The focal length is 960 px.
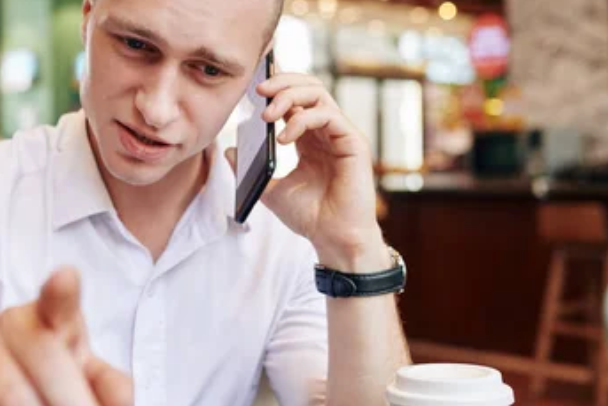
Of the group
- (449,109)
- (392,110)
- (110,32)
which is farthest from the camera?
(392,110)

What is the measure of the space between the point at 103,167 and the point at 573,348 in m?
4.69

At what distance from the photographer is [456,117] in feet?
39.5

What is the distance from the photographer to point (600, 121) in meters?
7.67

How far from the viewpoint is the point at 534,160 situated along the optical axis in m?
7.21

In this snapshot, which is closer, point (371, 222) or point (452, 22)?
point (371, 222)

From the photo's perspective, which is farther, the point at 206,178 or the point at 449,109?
the point at 449,109

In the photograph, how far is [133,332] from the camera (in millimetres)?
1210

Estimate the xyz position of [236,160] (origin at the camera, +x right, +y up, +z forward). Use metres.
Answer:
(-0.10, 0.06, 1.37)

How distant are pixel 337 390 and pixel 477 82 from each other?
13046 millimetres

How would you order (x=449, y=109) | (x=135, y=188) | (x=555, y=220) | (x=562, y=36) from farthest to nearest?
(x=449, y=109) → (x=562, y=36) → (x=555, y=220) → (x=135, y=188)

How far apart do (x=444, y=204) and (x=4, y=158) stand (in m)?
5.16

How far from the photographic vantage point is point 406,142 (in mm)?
17771

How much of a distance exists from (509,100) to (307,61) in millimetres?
8146

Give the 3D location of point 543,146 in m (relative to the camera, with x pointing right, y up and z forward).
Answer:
(1.74, 0.42, 7.20)

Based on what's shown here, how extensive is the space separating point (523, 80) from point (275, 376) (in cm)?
719

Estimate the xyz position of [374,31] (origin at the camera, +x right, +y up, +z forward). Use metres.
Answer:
(1.20, 2.93, 16.41)

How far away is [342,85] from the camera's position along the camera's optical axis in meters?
16.4

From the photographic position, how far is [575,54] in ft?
25.7

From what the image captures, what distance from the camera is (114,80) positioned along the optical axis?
43.1 inches

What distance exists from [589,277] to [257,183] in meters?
4.69

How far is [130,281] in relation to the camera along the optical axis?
4.03 feet

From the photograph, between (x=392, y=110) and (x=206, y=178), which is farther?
(x=392, y=110)
